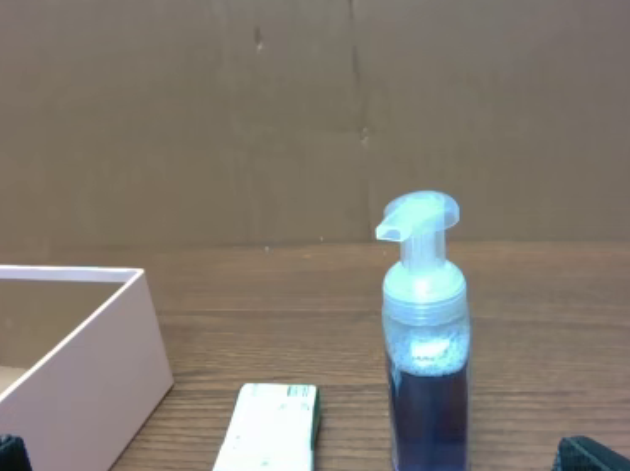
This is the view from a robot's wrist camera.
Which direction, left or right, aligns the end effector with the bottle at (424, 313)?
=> Right.
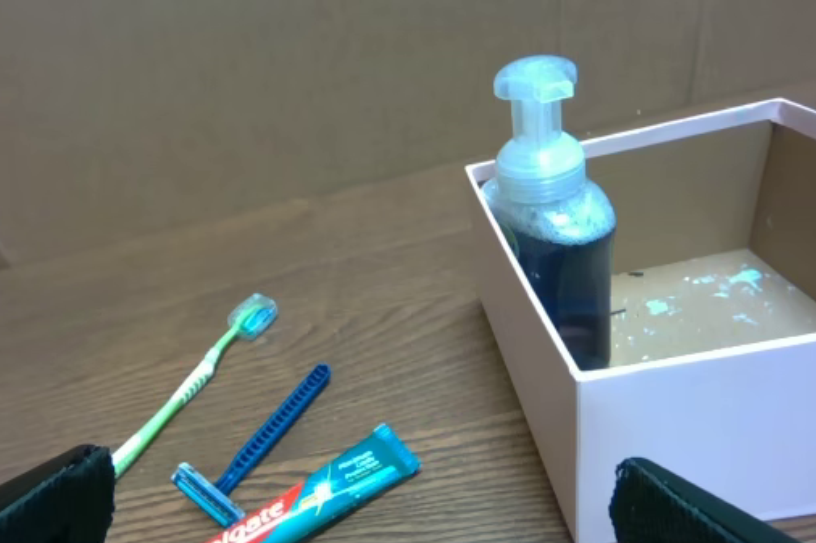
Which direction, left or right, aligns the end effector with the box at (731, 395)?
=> Right.
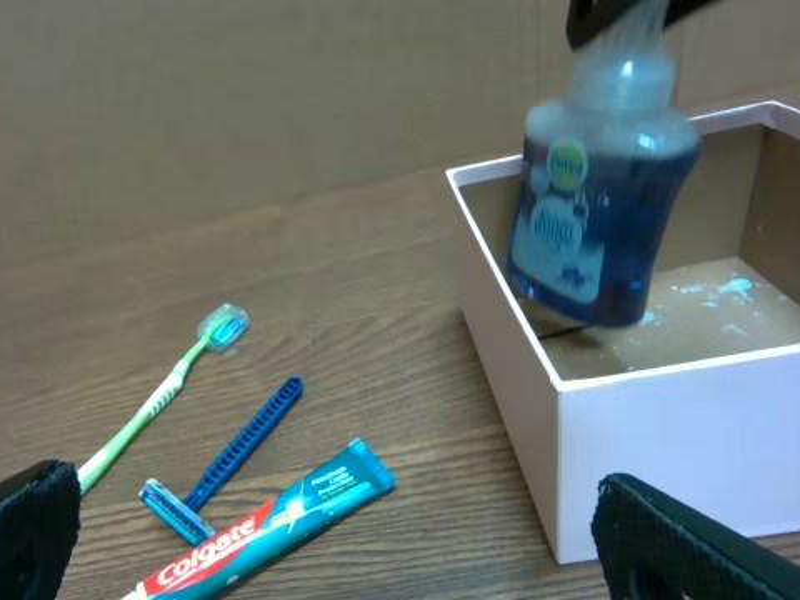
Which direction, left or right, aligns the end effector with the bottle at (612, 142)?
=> Right.
